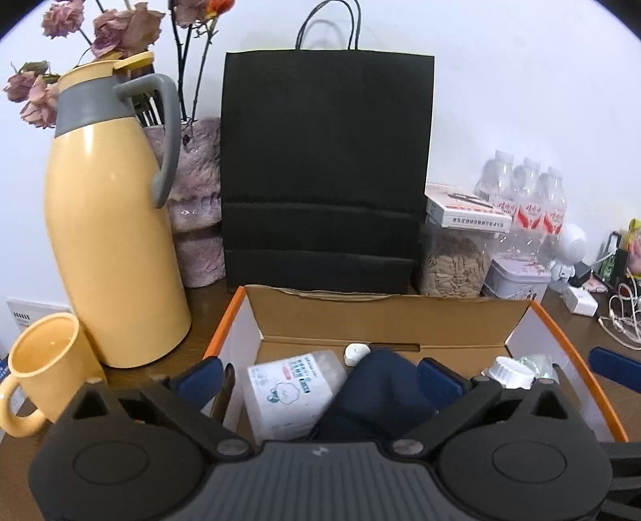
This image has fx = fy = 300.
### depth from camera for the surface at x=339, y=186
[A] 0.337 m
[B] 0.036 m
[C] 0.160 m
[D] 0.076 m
A

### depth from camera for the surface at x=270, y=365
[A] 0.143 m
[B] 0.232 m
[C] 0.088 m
B

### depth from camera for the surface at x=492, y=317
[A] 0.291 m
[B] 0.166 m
A

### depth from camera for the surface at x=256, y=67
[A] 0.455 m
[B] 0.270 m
B

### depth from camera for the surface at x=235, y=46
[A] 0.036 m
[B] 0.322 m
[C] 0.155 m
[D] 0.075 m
B

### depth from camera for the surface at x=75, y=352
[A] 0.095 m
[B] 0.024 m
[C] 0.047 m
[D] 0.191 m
D

